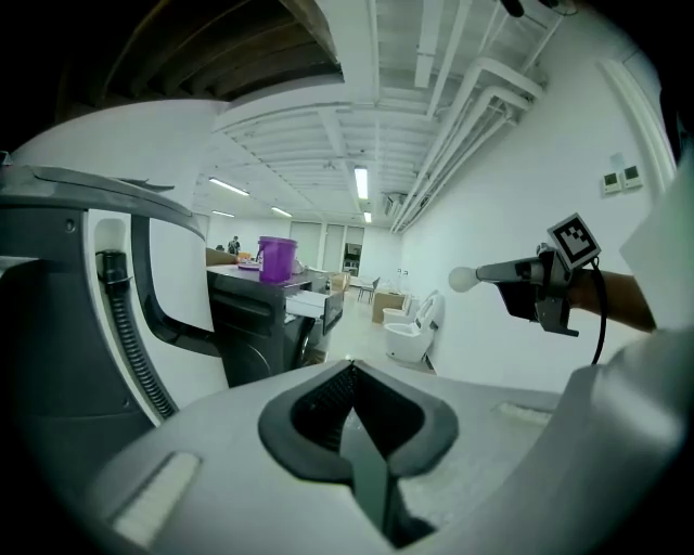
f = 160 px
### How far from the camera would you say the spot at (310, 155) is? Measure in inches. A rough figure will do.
91 inches

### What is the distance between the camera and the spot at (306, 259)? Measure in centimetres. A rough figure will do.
534 centimetres

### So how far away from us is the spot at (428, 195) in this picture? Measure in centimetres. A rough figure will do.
267 centimetres

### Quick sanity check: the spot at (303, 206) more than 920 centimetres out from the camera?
no

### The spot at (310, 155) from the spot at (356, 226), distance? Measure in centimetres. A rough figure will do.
304 centimetres

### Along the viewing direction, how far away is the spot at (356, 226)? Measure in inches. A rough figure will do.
205 inches

